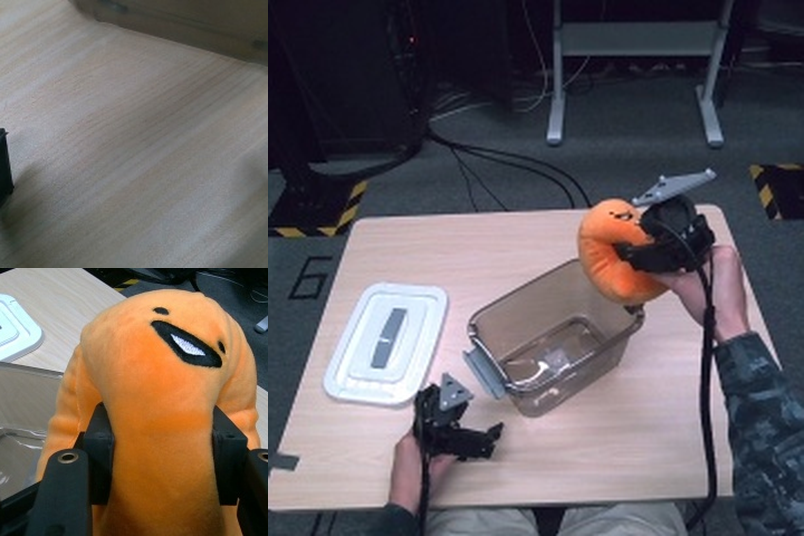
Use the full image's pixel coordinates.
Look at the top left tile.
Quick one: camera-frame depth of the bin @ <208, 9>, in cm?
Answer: 13.8
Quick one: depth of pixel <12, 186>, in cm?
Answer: 10.0
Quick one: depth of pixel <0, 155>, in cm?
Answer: 8.0
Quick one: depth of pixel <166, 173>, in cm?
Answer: 10.7
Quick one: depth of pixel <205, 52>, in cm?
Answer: 13.0
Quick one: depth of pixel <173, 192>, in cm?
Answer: 10.4
